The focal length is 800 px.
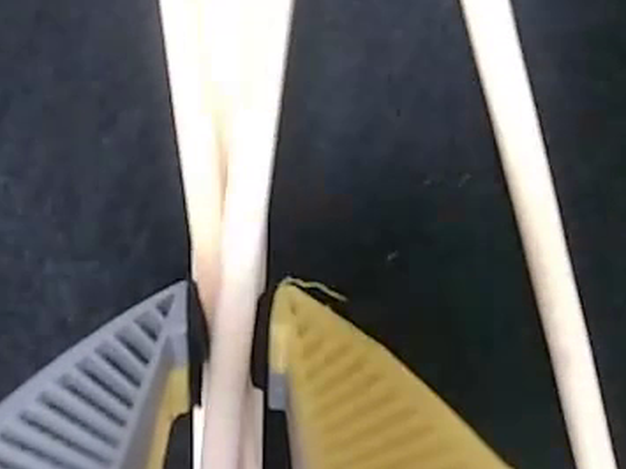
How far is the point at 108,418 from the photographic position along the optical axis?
0.329ft

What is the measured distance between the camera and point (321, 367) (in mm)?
116

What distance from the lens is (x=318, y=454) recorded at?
9.8 centimetres

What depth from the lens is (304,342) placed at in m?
0.122

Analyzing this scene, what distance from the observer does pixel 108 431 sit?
0.098 m

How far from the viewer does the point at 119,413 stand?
102 millimetres

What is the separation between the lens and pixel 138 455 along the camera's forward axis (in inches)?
3.94

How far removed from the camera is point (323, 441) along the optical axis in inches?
3.94

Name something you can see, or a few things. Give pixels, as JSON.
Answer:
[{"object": "gripped chopstick", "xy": [253, 89]}]
